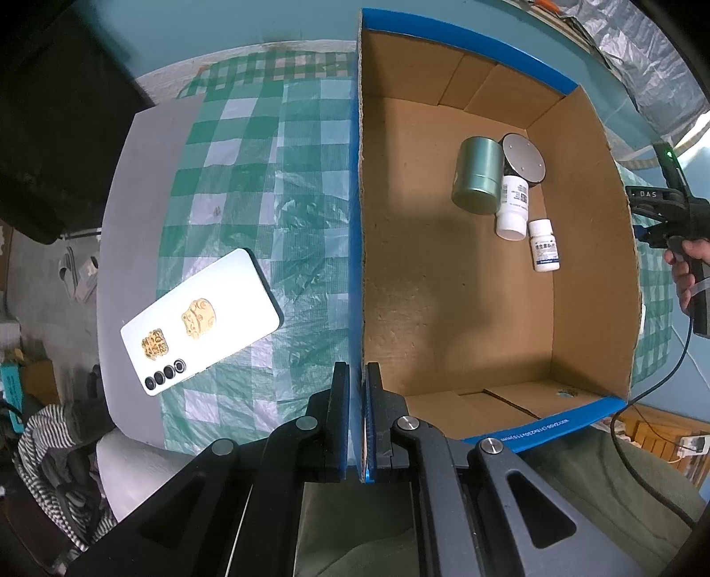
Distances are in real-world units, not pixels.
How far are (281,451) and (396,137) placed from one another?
262 millimetres

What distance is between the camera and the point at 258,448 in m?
0.07

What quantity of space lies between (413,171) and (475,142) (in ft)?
0.22

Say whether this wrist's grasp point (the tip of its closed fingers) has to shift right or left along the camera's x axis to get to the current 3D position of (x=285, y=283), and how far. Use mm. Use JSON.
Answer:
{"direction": "left", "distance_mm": 55}

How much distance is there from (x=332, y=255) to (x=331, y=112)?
0.15 metres

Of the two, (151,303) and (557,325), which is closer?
(151,303)

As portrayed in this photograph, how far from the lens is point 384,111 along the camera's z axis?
0.742ft

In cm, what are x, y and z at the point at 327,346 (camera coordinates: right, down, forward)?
(-2.1, 3.9, 21.8)

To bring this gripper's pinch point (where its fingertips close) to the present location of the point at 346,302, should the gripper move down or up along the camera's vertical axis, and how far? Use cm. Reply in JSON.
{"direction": "up", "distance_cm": 3.2}

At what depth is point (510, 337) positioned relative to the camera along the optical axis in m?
0.23

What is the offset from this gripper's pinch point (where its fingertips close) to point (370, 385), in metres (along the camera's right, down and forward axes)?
(0.007, -0.001, -0.028)

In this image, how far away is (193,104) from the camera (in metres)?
0.21

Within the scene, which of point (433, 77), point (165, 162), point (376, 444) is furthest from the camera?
point (165, 162)

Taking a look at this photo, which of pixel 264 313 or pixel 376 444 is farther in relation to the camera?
pixel 264 313

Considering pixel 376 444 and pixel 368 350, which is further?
pixel 368 350

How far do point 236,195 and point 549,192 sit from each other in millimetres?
323

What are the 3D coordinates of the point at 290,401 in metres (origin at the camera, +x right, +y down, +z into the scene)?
(-0.052, 0.087, 0.214)

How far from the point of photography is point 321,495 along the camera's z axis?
21.3cm

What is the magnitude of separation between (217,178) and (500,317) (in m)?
0.29

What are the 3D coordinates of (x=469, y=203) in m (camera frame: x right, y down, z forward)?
(0.101, -0.082, 0.211)

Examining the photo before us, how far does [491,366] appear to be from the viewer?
0.746 feet

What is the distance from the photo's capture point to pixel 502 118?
231mm

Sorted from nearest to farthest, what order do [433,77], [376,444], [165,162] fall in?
[376,444], [433,77], [165,162]

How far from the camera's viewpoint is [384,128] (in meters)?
0.23

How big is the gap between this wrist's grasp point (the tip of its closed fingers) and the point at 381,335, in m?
0.09

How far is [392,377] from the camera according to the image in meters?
0.22

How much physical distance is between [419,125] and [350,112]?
0.07 meters
